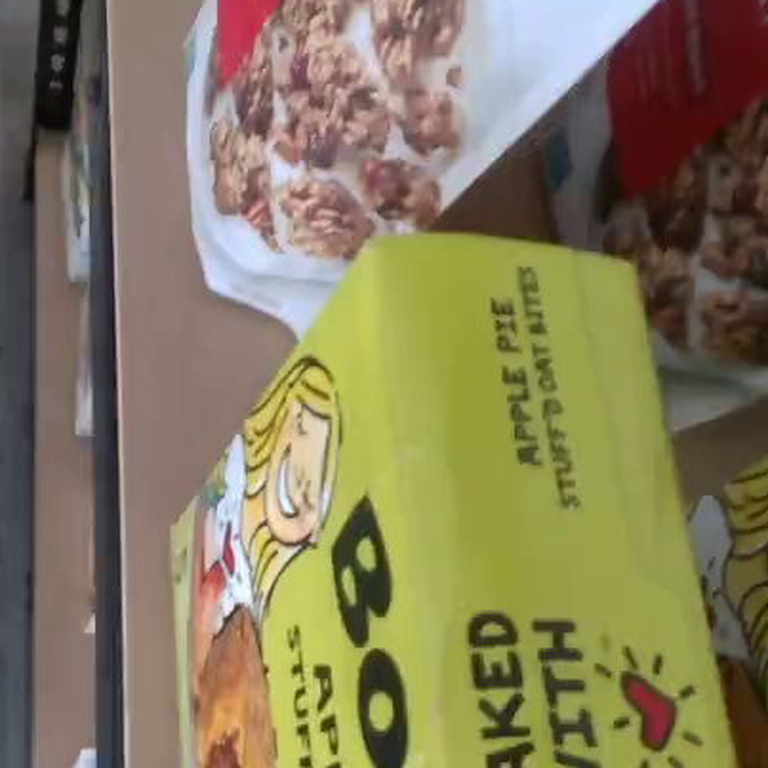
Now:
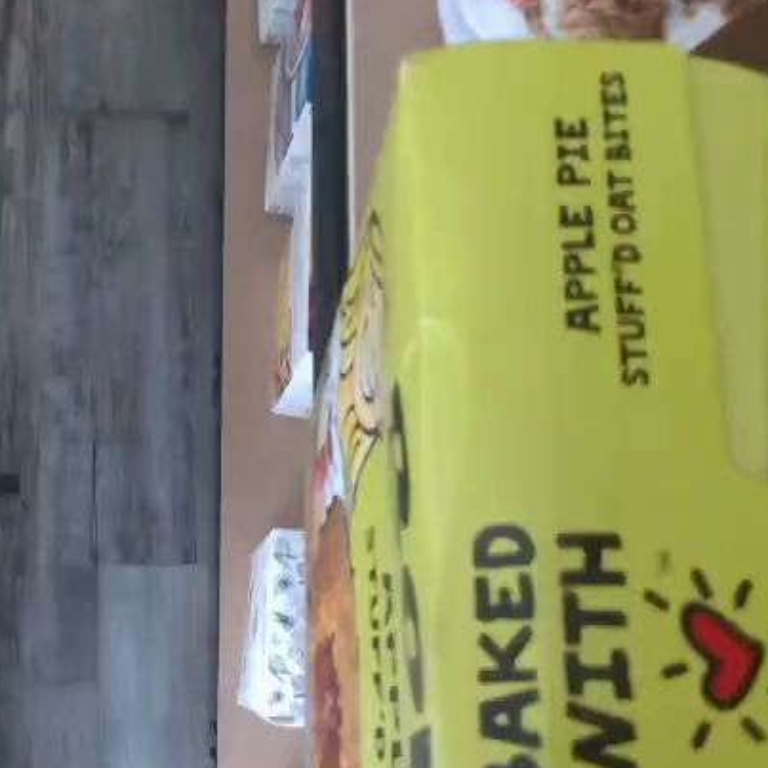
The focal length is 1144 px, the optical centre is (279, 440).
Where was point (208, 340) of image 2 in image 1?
[20, 563]
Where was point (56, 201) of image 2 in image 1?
out of view
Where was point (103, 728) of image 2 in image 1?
out of view
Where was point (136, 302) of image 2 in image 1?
out of view
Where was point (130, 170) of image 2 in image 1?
out of view
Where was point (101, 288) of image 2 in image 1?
out of view
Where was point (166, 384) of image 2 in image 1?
out of view
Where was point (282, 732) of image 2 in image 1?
out of view
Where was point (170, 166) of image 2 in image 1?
out of view
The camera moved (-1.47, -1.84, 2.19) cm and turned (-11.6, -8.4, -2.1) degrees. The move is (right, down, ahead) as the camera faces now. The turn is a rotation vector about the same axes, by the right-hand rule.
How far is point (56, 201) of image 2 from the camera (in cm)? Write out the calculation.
Match in image 1: out of view, so can't triangulate
Estimated depth ≈ 105.2 cm
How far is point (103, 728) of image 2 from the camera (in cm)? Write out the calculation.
Match in image 1: out of view, so can't triangulate
Estimated depth ≈ 96.3 cm
